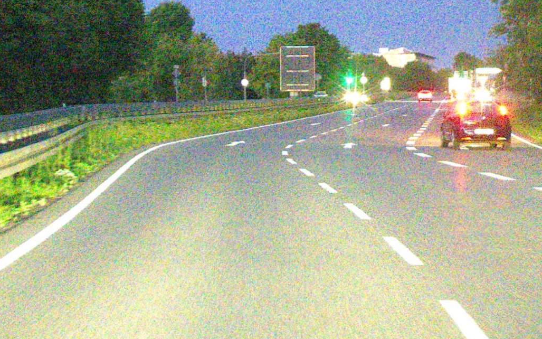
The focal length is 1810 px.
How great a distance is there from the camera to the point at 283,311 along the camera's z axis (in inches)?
513

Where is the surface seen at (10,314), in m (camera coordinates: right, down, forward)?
(-1.79, 0.99, 12.42)

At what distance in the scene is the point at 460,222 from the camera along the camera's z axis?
75.6ft

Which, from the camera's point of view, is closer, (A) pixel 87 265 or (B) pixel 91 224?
(A) pixel 87 265

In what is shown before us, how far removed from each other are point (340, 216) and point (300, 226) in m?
1.99

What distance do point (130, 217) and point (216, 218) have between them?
43.2 inches

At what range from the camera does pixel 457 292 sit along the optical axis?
1457 cm

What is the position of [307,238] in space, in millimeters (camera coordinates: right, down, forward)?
(399, 746, 19849)

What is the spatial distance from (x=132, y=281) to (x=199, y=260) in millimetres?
2058

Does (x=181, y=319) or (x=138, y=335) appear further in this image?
(x=181, y=319)

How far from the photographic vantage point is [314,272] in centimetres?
1591

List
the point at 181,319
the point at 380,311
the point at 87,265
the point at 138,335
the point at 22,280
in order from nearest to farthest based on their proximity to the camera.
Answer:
the point at 138,335, the point at 181,319, the point at 380,311, the point at 22,280, the point at 87,265

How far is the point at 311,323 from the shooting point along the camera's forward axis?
1260cm

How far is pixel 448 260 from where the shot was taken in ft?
57.4

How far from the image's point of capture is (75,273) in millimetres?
15292

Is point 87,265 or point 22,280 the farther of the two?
point 87,265

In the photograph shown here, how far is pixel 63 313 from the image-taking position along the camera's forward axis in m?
12.6

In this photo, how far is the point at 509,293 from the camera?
1462 centimetres

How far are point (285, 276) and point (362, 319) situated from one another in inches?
115

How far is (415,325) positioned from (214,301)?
71.3 inches

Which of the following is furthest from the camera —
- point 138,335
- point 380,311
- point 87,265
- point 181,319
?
point 87,265

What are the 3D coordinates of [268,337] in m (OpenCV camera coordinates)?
(-0.01, 1.06, 11.54)

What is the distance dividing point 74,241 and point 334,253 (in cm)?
269
